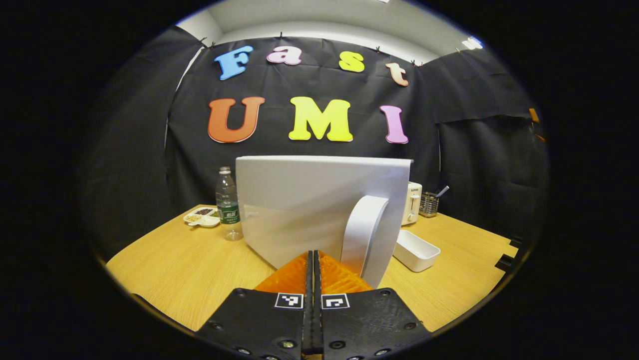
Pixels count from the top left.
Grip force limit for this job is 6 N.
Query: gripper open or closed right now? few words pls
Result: closed
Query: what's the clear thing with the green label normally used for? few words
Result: holding a drink
Query: What is the Euclidean distance between the utensil holder at [429, 202] and the spot at [308, 160]? Report lengths in cm. Use a full sentence.
Result: A straight line from the utensil holder at [429, 202] to the spot at [308, 160] would be 57.5 centimeters long.
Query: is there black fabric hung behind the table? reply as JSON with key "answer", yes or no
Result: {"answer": "yes"}
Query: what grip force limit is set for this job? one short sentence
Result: The grip force limit is 6 N.
